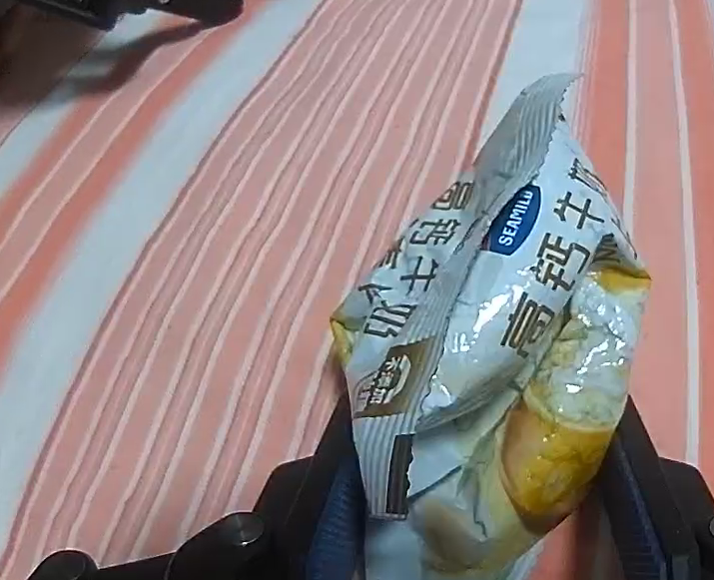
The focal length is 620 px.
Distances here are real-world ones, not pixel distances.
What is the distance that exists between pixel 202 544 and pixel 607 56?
0.654ft

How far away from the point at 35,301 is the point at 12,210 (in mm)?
53

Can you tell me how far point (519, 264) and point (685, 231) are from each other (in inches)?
2.92

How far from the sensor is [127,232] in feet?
0.60

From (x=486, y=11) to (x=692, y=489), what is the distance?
203 millimetres

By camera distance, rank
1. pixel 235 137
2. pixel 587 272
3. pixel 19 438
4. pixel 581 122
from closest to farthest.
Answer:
pixel 587 272 < pixel 19 438 < pixel 581 122 < pixel 235 137

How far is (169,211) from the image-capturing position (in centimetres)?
18.4

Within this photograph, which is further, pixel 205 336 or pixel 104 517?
pixel 205 336

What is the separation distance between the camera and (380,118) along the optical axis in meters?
0.19

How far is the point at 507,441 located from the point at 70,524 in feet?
0.34

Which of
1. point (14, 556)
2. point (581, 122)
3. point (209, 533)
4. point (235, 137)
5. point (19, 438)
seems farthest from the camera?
point (235, 137)

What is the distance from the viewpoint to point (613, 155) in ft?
0.55

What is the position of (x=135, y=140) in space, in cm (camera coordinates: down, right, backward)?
(-5.3, -8.3, -21.2)

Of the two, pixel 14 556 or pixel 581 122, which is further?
pixel 581 122

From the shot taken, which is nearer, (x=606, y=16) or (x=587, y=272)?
(x=587, y=272)

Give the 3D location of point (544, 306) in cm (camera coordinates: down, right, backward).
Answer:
(0.3, 3.1, -10.0)

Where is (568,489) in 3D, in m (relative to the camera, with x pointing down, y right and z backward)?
(0.034, 0.034, -0.095)

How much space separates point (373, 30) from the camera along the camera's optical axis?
22.9 cm

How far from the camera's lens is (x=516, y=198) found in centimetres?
10.5

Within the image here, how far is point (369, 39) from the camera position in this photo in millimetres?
225

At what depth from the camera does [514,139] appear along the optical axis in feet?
0.39

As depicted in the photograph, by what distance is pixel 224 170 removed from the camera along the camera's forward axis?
192 millimetres

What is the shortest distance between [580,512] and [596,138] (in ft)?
0.37
